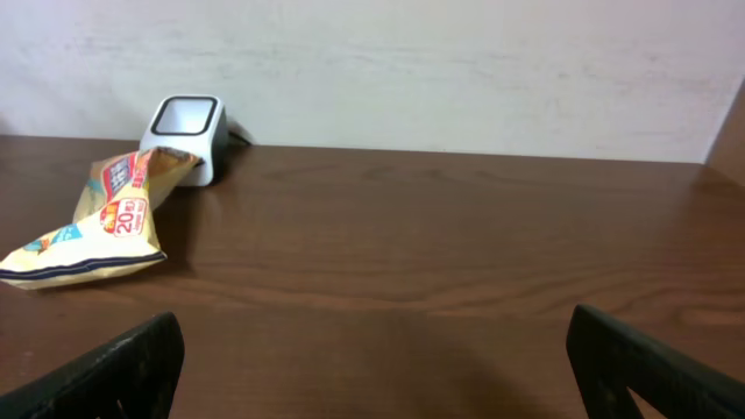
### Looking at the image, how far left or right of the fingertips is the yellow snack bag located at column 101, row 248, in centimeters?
21.6 left

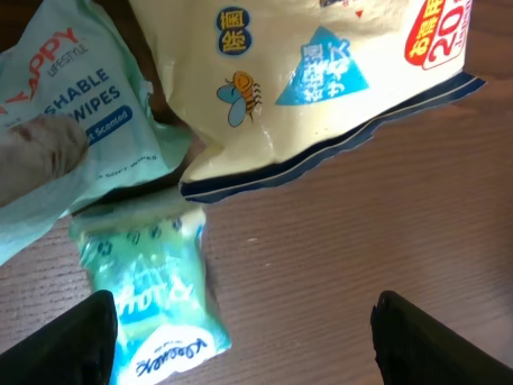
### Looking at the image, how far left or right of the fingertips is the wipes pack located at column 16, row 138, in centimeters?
6.3 left

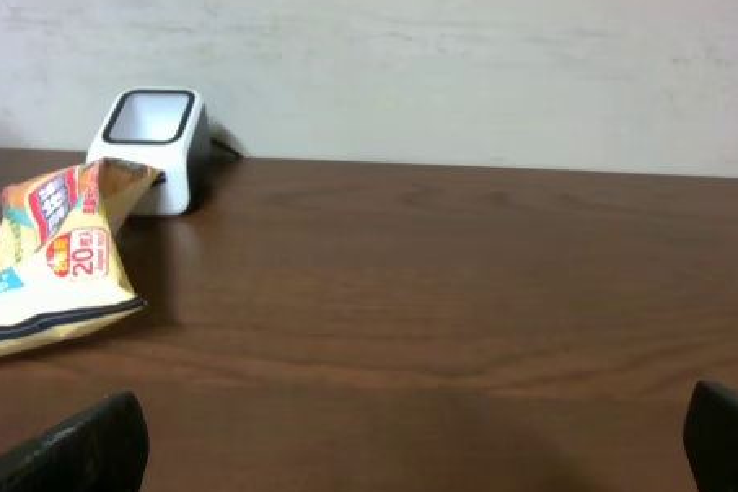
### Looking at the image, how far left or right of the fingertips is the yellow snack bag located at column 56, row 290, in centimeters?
20.5 left

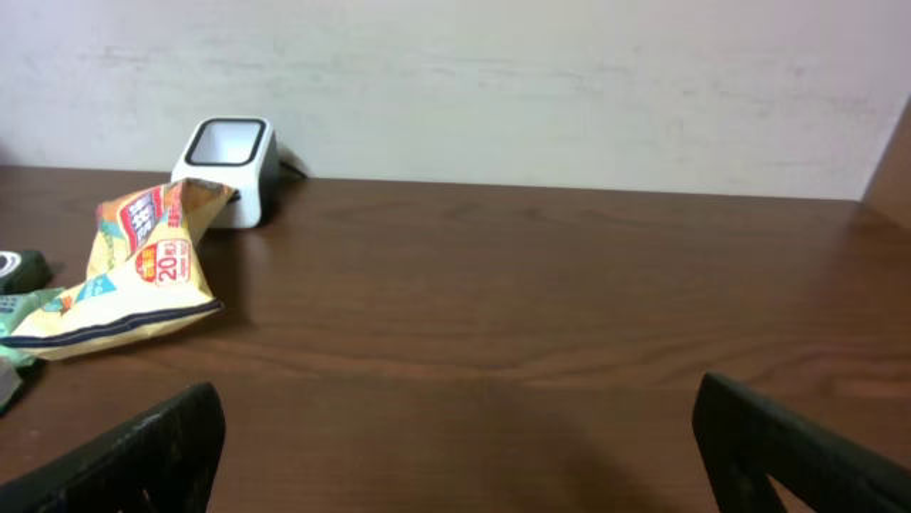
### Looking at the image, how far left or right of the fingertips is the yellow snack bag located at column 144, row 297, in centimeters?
20.4 left

